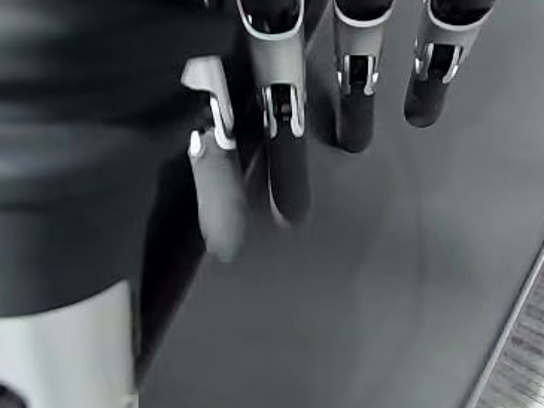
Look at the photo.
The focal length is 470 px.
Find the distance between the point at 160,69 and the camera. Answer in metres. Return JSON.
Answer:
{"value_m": 0.063}
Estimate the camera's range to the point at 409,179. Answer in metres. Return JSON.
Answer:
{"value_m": 0.223}
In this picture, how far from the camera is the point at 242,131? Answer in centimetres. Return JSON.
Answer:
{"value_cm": 14.8}
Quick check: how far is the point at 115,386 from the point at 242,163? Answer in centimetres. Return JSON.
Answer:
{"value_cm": 8.7}
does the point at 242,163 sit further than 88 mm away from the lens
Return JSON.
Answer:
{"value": true}
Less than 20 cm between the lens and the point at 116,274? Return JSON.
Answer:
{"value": true}
